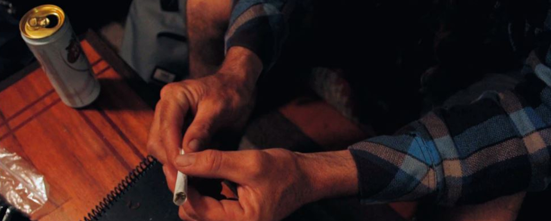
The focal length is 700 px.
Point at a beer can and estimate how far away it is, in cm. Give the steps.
Location: (60, 55)
Edges: (33, 9), (87, 103)
Apparent size = sqrt((87 - 33)**2 + (103 - 9)**2) = 108 px
True size ~ 15.5 cm
Depth = focal length * true size / apparent size = 700 * 15.5 / 108 = 100.5 cm
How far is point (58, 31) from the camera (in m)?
0.96
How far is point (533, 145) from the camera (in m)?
0.92
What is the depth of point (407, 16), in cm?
111.8
